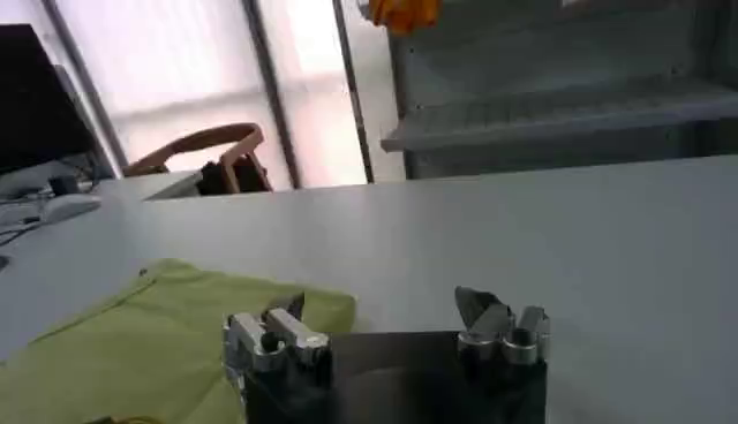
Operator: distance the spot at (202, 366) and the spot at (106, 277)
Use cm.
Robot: It's about 28.2 centimeters.
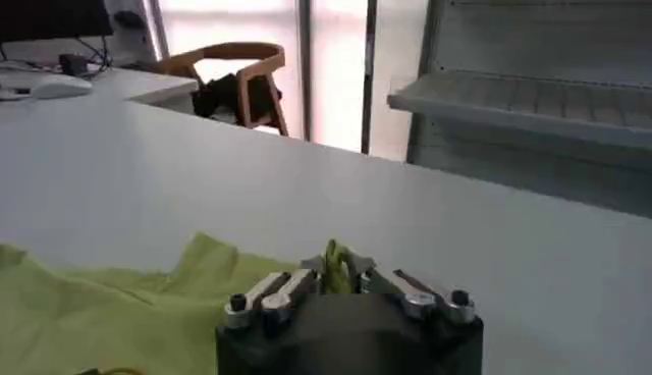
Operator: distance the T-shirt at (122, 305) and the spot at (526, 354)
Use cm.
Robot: It's about 24.6 centimeters.
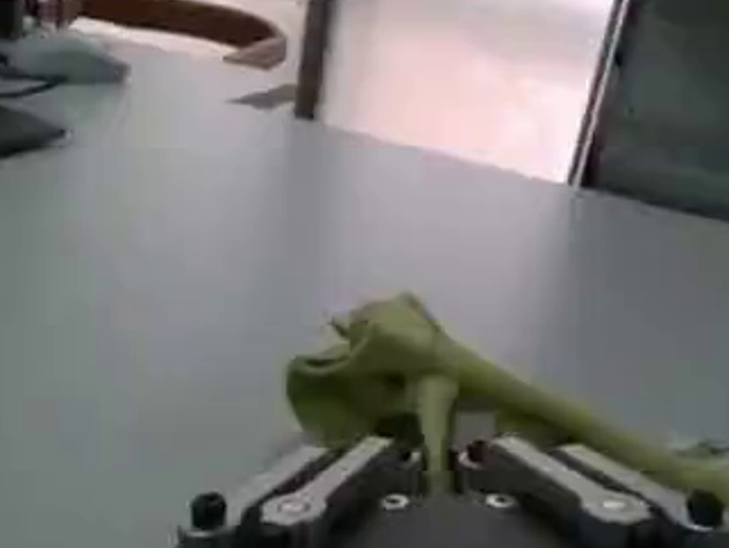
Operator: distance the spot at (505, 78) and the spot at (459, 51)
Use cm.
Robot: It's about 12.4 centimeters.
